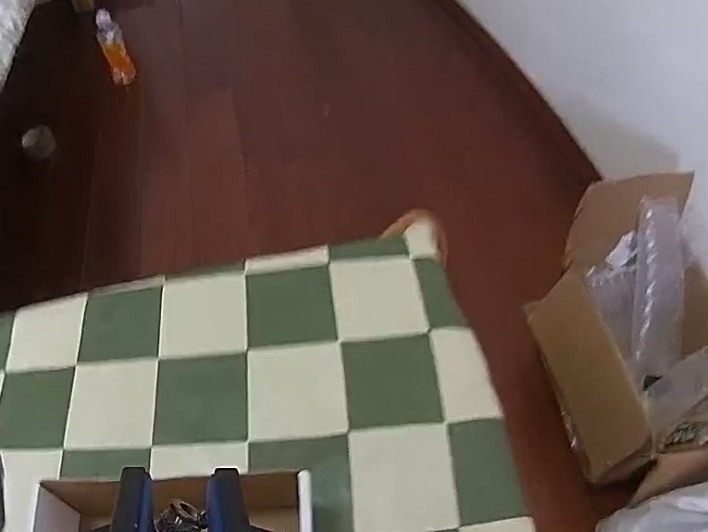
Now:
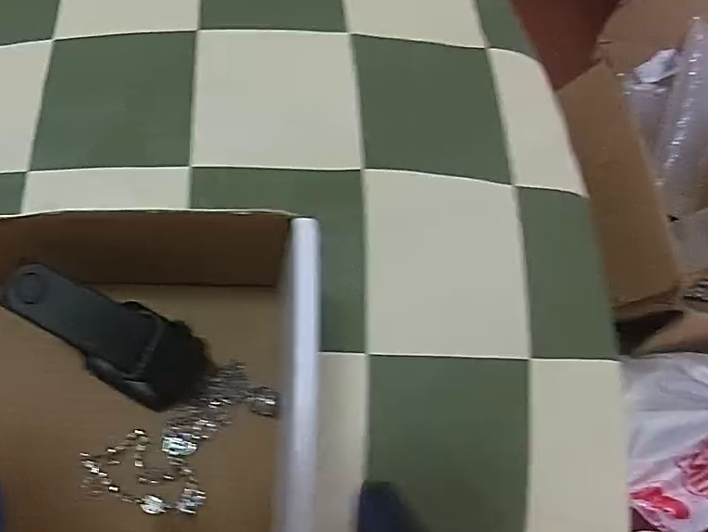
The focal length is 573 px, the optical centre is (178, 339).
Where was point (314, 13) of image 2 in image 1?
[317, 329]
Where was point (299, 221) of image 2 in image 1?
[301, 474]
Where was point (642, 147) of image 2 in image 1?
[608, 331]
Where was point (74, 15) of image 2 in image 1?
[169, 339]
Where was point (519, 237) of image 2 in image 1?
[449, 456]
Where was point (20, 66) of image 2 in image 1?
[139, 376]
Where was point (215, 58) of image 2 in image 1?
[259, 369]
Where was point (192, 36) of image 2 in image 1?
[245, 355]
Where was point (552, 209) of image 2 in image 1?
[474, 433]
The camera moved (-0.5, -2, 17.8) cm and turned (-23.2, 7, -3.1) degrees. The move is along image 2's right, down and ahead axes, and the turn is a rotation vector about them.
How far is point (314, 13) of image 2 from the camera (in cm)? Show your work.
In image 1: (317, 329)
Lens distortion: too large to triangulate
Depth ~ 24.7 cm
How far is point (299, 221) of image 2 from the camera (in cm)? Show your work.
In image 1: (301, 474)
Lens distortion: small
Corrected for the turn = (301, 474) rotated by (23.2, -7, 3.1) degrees = (226, 242)
Disparity in x = 226 - 299 = -73 px
Pixels from centre = 226 - 178 = 48 px
Depth = (focal length * move right - pixels from centre * move ahead) / disparity = (573 * (-0.5) - 48 * 17.8) / (-73) = (-286.5 - 854.4) / (-73) = -1140.9 / (-73) = 15.6 cm
